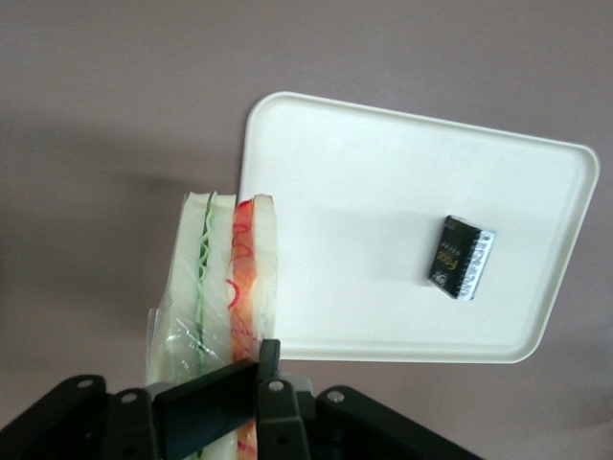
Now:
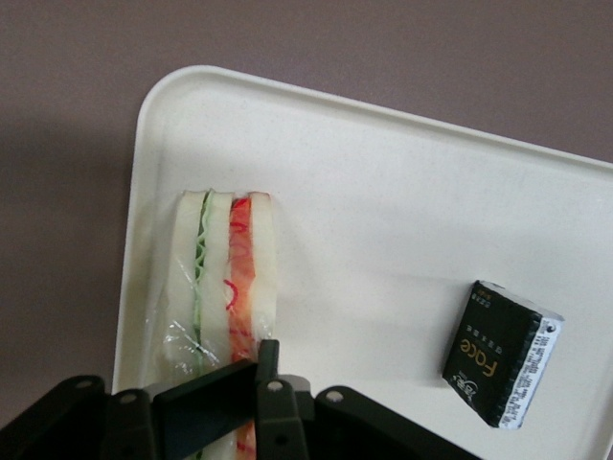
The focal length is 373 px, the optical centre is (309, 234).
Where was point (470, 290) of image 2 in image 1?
[444, 221]
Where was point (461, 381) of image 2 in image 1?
[437, 277]
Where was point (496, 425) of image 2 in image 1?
[456, 298]
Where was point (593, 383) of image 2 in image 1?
[531, 285]
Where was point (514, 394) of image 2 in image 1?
[466, 278]
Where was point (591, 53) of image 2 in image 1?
[519, 66]
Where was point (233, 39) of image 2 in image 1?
[296, 73]
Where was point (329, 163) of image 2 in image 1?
[353, 143]
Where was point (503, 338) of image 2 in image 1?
[460, 246]
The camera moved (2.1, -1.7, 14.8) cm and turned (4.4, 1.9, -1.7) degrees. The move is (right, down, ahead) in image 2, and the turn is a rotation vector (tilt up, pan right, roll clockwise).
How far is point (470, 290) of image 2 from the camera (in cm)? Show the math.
Match in image 1: (444, 221)
Lens distortion: small
Corrected for the turn = (444, 221) rotated by (-4.4, -1.9, 1.7) degrees = (430, 253)
Disparity in x = 430 - 470 = -40 px
Pixels from centre = 430 - 309 = 121 px
Depth = (focal length * move right - pixels from centre * move ahead) / disparity = (373 * 2.1 - 121 * 14.8) / (-40) = (783.3 - 1790.8) / (-40) = -1007.5 / (-40) = 25.2 cm
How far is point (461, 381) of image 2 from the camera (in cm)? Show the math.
Match in image 1: (437, 277)
Lens distortion: small
Corrected for the turn = (437, 277) rotated by (-4.4, -1.9, 1.7) degrees = (423, 309)
Disparity in y = 309 - 381 = -72 px
Pixels from centre = 309 - 234 = 75 px
Depth = (focal length * move down - pixels from centre * move ahead) / disparity = (373 * (-1.7) - 75 * 14.8) / (-72) = (-634.1 - 1110) / (-72) = -1744.1 / (-72) = 24.2 cm
